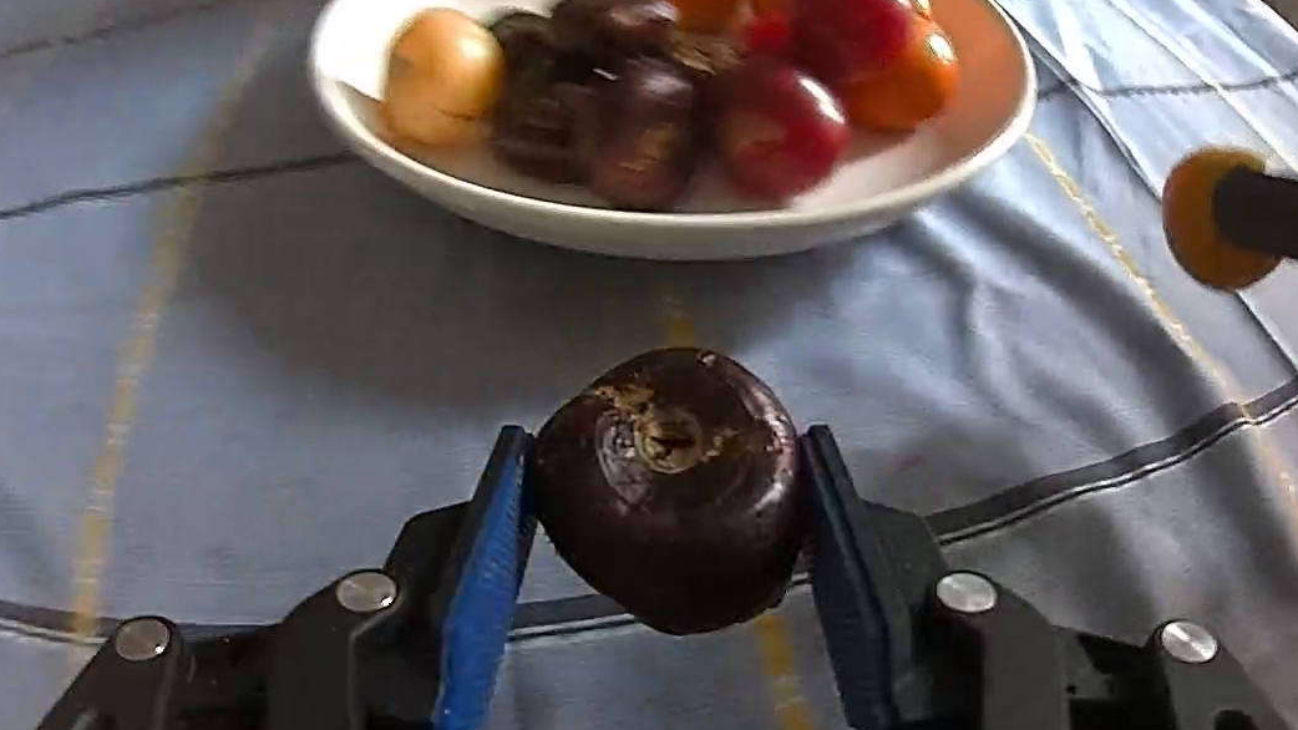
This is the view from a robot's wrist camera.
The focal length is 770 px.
- Which way should the camera pan to bring the white plate near x=993, y=39 to the centre of the view, left or right?
(1) left
(2) right
- (2)
- Once the photo is flipped top to bottom, which side of the frame holds the white plate near x=993, y=39, left or right?
(1) right
(2) left
- (1)
